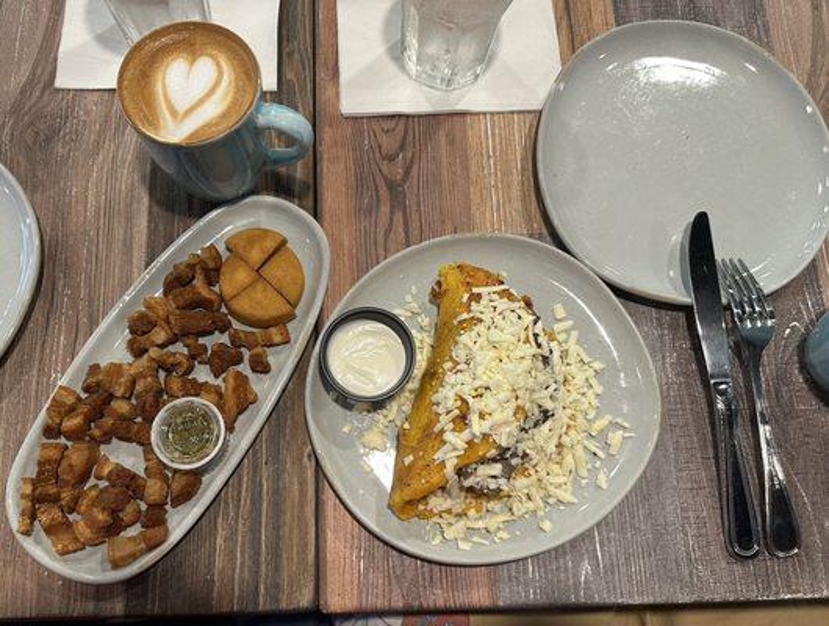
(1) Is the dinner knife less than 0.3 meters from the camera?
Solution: no
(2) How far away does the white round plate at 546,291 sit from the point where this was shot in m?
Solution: About 0.671 meters.
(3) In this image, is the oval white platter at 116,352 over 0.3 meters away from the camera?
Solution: yes
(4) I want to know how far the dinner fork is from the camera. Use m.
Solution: 0.656 meters, roughly.
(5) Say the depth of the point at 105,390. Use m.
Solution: The depth is 0.624 meters.
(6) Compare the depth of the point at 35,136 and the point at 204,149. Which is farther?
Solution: The point at 35,136 lies farther out.
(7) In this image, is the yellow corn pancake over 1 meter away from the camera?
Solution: no
